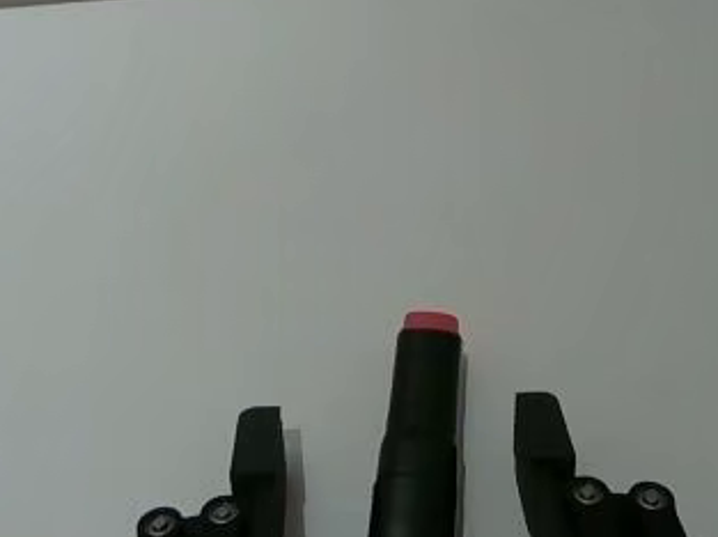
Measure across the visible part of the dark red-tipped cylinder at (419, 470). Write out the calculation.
Physical size ≈ 1.5 cm
Edges: (378, 466), (462, 475)
Apparent size = √((462 − 378)² + (475 − 466)²) = 84 px
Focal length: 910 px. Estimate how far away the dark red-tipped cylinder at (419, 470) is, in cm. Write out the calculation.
Distance = focal length × physical size ÷ apparent size = 910 × 1.5 ÷ 84 = 16.2 cm
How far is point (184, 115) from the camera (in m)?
0.248
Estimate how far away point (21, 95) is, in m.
0.255
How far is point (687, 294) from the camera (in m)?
0.209
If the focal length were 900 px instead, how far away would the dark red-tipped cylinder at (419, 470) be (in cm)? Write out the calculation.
Distance = focal length × physical size ÷ apparent size = 900 × 1.5 ÷ 84 = 16.1 cm
